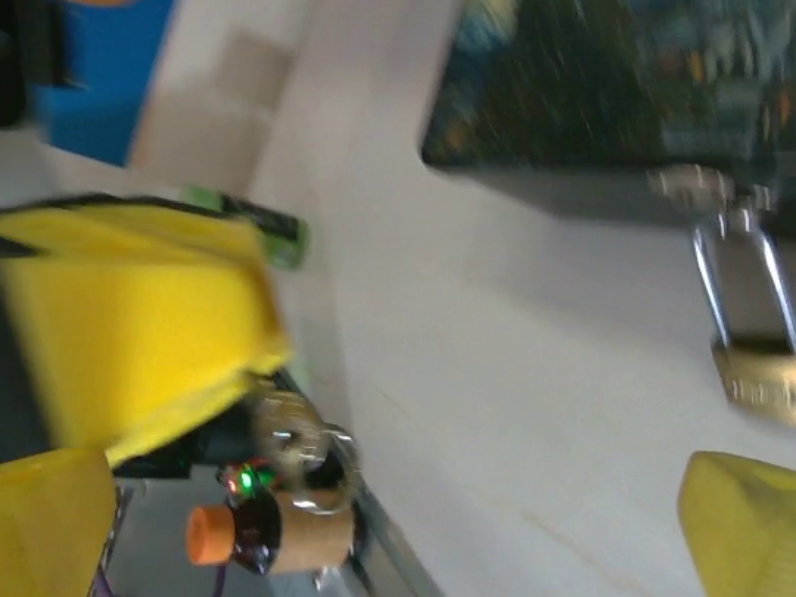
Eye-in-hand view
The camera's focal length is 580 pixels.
The z-distance from the camera to the padlock at pixel (x=764, y=378) is 18 cm.
The horizontal offset in the image from the tool tip to the padlock at pixel (x=764, y=378) is 11 cm to the right.
